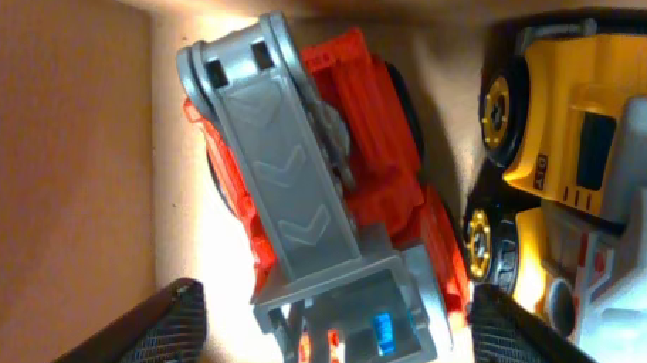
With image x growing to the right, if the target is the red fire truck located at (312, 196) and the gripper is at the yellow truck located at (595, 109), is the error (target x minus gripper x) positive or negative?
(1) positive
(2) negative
(2)
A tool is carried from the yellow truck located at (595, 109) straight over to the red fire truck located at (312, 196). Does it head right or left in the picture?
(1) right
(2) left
(2)
